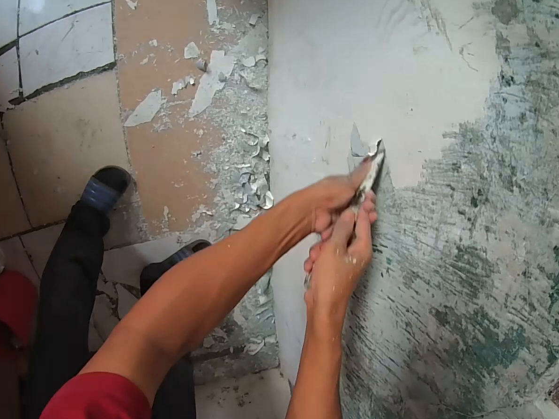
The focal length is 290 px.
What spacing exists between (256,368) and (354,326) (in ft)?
3.189

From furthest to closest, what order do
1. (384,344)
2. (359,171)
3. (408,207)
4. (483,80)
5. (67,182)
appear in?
(67,182) → (384,344) → (359,171) → (408,207) → (483,80)

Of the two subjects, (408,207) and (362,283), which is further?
(362,283)

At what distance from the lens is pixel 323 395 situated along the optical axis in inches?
10.61

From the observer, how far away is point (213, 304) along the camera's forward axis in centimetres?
25.7

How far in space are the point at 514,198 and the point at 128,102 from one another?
81.4cm

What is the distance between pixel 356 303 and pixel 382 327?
0.080 metres

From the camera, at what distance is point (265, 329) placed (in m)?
1.202

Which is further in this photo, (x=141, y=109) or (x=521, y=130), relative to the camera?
(x=141, y=109)

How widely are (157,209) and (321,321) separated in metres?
0.694

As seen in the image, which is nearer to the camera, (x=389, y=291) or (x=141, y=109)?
(x=389, y=291)

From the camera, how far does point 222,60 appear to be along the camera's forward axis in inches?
27.50

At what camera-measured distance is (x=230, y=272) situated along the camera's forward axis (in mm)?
269

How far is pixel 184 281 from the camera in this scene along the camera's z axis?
24.2 cm

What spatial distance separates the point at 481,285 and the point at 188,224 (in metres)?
0.808

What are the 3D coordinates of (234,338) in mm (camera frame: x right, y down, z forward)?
(-200, 564, 1165)

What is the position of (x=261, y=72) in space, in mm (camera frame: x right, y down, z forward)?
(-49, -390, 748)

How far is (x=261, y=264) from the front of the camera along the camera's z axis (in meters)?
0.296

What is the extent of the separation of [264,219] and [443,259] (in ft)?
0.684

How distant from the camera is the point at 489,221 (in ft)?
0.724

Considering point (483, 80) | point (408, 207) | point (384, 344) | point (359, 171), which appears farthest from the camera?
point (384, 344)

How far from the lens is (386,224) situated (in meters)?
0.384

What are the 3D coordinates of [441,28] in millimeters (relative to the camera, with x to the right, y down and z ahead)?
(167, -197, 223)
